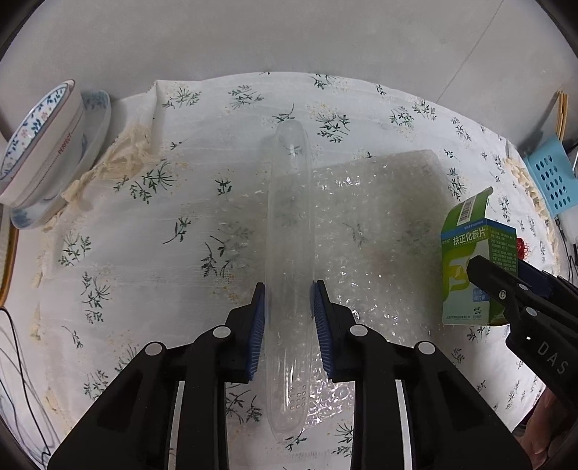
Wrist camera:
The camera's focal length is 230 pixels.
<question>Could you check which is nearer to the camera, the surface at (148, 327) or the surface at (419, 237)? Reply in plain English.</question>
<answer>The surface at (148, 327) is in front.</answer>
<question>Depth reading at the floral-clothed bench seen at (143, 252)? I need it in cm. Roughly is fine. Reply in plain English.</question>
<answer>Depth: 15 centimeters.</answer>
<question>I need to know which is nearer the camera, the surface at (354, 242) or the surface at (324, 379). Reply in plain English.</question>
<answer>That's the surface at (324, 379).</answer>
<question>Please identify which of the surface at (398, 220) and the surface at (361, 70) is nearest the camera. Reply in plain English.</question>
<answer>The surface at (398, 220) is closest.</answer>
<question>If I'm looking through this camera, how far away is the surface at (245, 294)? I need it in cm. Roughly is fine. Reply in plain English.</question>
<answer>The camera is 15 centimeters from the surface at (245, 294).</answer>
<question>Q: distance between the floral-clothed bench seen at (143, 252) and the surface at (419, 237)? I need it in cm. Roughly is fine. Reply in plain English.</question>
<answer>Just about 23 centimeters.</answer>
